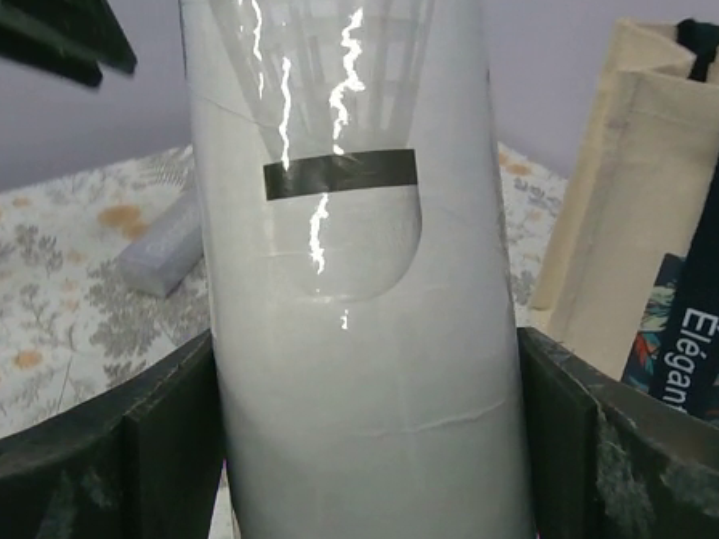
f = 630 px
Measure the straight-line distance from the spot at (x=130, y=220) to the spot at (x=625, y=405). (Unit: millimeters) Tell me briefly.
=> approx 649 mm
Which is nearest the camera out of the spot at (x=487, y=284) and the spot at (x=177, y=315)? Tell me briefly.
=> The spot at (x=487, y=284) is closest.
What is the distance between the camera and the spot at (x=130, y=220) (millimeters)? Tell me briefly.
=> Maybe 673 mm.
Is distance camera to the spot at (x=326, y=437) smaller than 250 mm?
=> Yep
Which one is closer to the lens, the spot at (x=706, y=448) or the spot at (x=294, y=440), in this image? Tell me briefly.
=> That would be the spot at (x=706, y=448).
